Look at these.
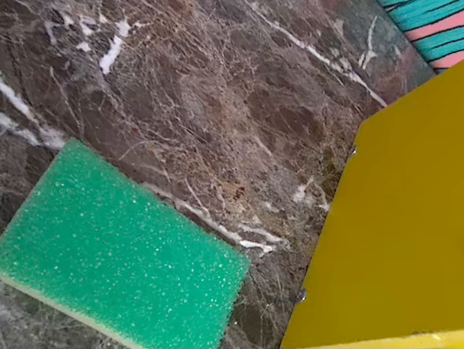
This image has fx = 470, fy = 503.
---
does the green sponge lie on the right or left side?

Left.

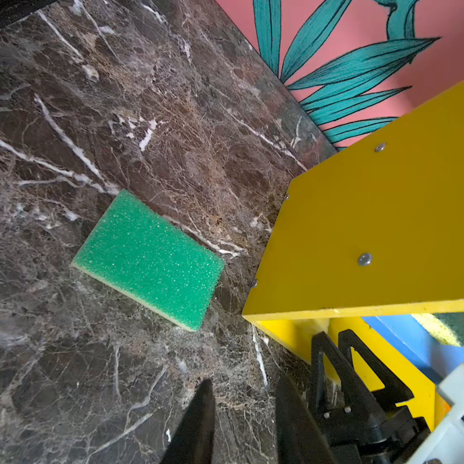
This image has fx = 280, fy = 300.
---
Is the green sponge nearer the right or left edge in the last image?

Left.

